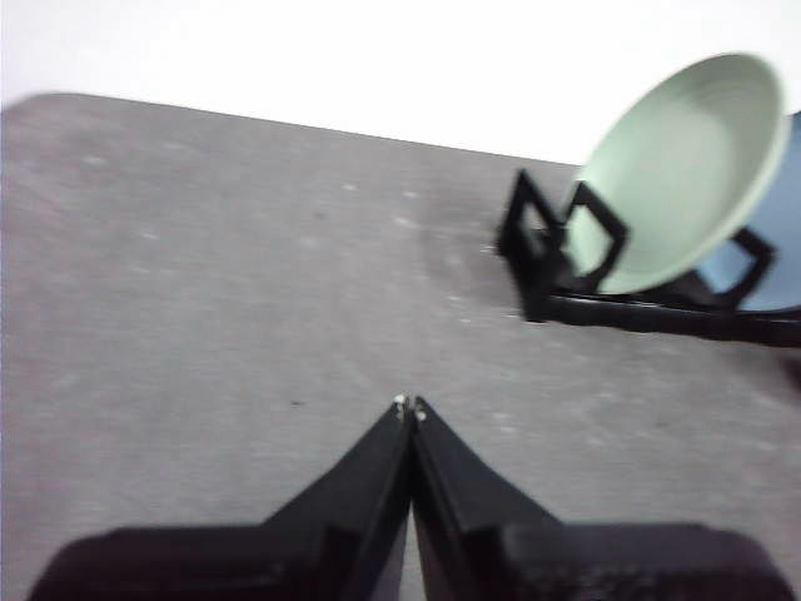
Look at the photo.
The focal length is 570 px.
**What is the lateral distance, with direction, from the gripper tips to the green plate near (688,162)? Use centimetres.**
It's 21 cm to the right.

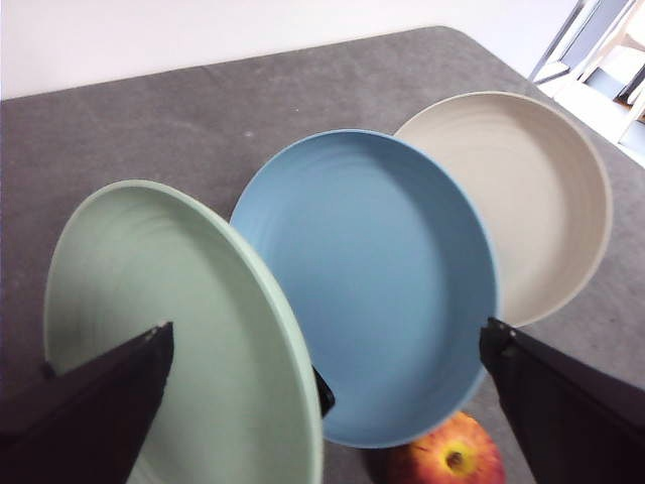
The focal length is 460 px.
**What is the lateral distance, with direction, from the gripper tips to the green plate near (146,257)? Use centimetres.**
It's 10 cm to the left.

